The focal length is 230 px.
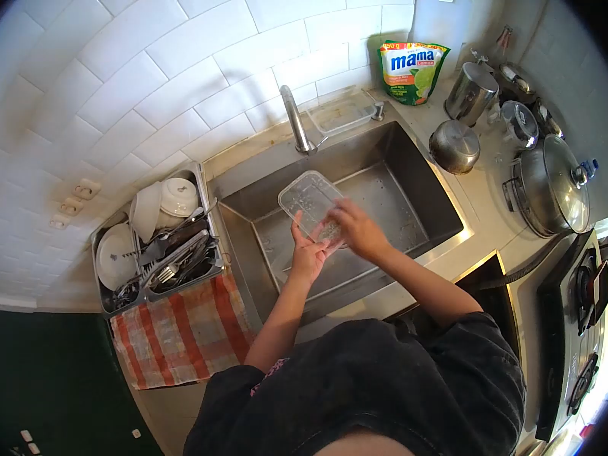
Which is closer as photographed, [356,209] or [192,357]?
[356,209]

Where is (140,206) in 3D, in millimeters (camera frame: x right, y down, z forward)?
(-398, -56, 467)

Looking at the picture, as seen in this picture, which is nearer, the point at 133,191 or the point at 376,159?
the point at 133,191

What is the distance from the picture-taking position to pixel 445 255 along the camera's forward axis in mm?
501

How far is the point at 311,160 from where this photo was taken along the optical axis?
0.614 meters

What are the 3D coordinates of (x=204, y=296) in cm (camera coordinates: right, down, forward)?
(-25.1, 17.3, 53.9)

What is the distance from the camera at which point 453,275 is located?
0.494 metres

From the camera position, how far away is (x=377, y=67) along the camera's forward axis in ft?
1.739

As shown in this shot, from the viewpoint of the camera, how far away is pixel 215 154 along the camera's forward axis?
0.620 m

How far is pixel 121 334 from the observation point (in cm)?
54.5

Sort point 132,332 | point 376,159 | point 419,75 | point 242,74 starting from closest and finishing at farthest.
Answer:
point 242,74 → point 419,75 → point 132,332 → point 376,159

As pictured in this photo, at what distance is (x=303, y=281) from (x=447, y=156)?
0.472 metres

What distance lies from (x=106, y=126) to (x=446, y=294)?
0.764 metres

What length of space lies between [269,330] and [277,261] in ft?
1.145

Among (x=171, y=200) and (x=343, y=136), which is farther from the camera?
(x=343, y=136)

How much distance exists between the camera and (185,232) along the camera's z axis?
0.499 m

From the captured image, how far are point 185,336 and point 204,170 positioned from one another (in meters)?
0.474

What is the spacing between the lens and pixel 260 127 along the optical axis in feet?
1.965

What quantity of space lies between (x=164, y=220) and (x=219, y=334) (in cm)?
32.4

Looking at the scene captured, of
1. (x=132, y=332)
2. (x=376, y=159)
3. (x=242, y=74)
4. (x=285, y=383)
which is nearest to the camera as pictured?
(x=285, y=383)

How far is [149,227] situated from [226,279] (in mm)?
236

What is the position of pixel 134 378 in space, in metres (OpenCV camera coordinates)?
(-0.566, 0.512, 0.511)

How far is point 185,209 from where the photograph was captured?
544 mm
